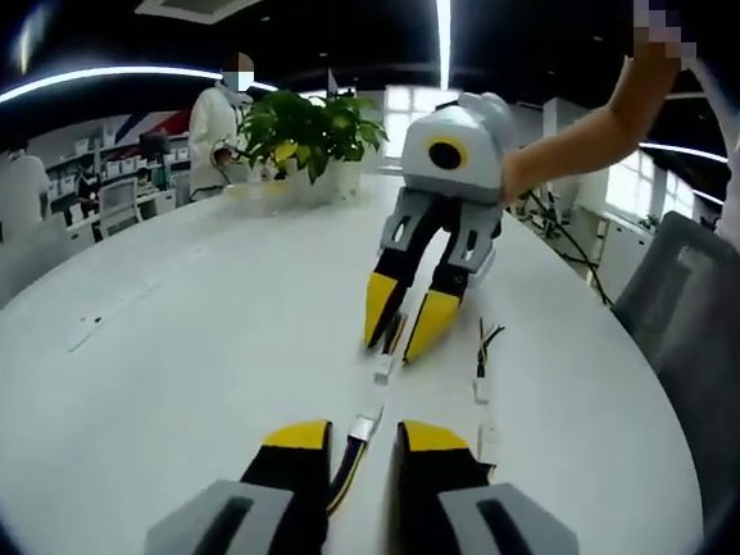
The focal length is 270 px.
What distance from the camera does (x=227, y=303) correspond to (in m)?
0.234

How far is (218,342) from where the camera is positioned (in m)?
0.180

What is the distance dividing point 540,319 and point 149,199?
3682mm

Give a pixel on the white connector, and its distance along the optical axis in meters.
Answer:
(367, 428), 0.123 meters

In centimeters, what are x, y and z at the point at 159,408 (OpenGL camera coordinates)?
(-13.2, -7.9, -11.5)

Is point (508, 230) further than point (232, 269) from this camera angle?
Yes

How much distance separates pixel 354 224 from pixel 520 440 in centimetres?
43.9

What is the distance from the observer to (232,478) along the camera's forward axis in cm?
8.8

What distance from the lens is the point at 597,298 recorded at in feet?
0.883

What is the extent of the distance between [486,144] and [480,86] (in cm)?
568.1

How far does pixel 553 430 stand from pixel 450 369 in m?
0.082

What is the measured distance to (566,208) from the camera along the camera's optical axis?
2869 mm

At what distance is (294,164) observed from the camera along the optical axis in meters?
0.586

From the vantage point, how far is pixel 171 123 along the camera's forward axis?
4.092 metres

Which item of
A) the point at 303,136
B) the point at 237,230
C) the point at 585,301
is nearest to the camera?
the point at 585,301

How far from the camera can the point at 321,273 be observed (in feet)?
0.972

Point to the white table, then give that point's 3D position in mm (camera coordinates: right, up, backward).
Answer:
(154, 350), at (-175, -56, -161)

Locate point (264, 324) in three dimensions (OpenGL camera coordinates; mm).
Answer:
(-86, -38, -206)

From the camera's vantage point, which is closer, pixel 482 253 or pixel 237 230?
pixel 482 253
